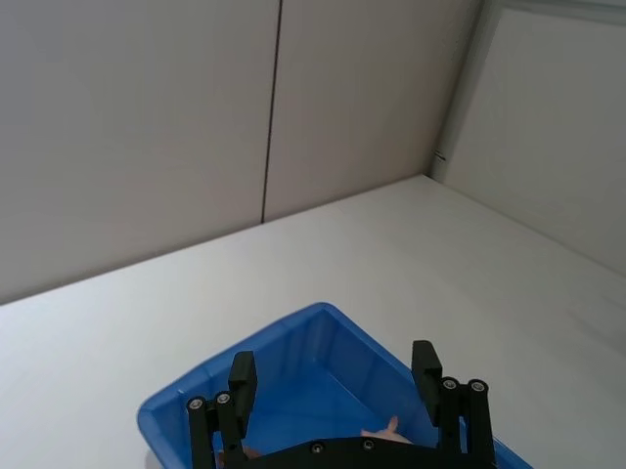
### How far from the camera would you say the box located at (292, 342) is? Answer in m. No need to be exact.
0.33 m

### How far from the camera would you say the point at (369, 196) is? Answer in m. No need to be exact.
0.69 m

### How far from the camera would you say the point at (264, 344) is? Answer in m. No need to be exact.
0.30 m

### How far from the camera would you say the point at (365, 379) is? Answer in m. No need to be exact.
0.33 m

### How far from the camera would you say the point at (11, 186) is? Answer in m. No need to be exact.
0.34 m

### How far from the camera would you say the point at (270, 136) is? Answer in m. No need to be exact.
0.51 m

